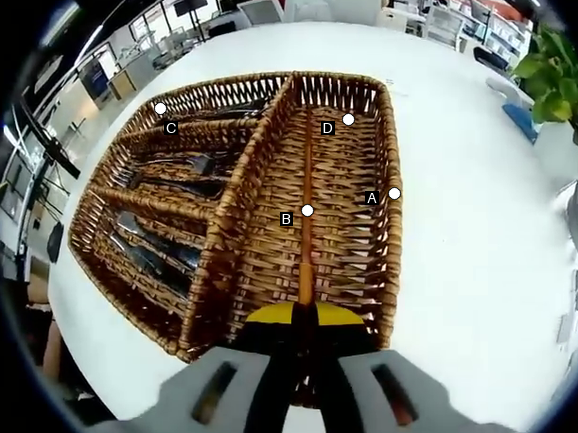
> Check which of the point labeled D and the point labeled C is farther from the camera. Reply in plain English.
The point labeled C, it's more distant.
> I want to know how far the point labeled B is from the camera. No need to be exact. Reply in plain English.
Roughly 149 mm from the viewpoint.
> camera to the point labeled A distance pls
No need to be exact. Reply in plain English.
104 mm, roughly.
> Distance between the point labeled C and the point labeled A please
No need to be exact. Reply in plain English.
Around 346 mm.
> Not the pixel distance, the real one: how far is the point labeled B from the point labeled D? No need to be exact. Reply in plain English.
Approximately 116 mm.
